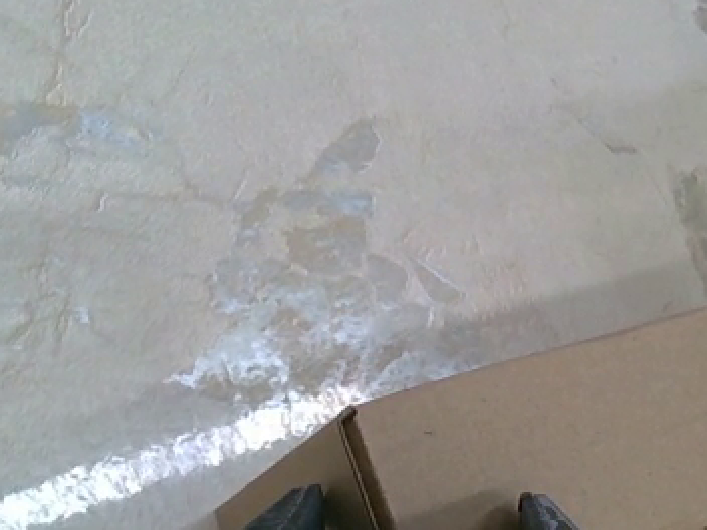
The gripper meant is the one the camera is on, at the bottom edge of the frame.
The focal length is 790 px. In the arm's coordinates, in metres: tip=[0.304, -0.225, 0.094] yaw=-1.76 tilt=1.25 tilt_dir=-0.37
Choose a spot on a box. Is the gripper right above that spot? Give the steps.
Box: at (661, 428)
Where the gripper would land: (419, 509)
Error right in the picture ≈ 0.056 m
Error up in the picture ≈ 0.022 m
Picture right, in the arm's axes = (cos(yaw), sin(yaw)) = (cos(-1.76), sin(-1.76)) = (-0.188, -0.982)
Picture up, in the arm's axes = (-sin(yaw), cos(yaw)) = (0.982, -0.188)
Move = error right × picture right + error up × picture up = 0.056 × (-0.188, -0.982) + 0.022 × (0.982, -0.188) = (0.011, -0.059) m
Goal = tip + move = (0.304, -0.225) + (0.011, -0.059) = (0.315, -0.284) m
Distance to move = √(0.011² + (-0.059)²) = 0.060 m
Lined up (within 0.02 m)? 0.060 ≥ 0.02, so no
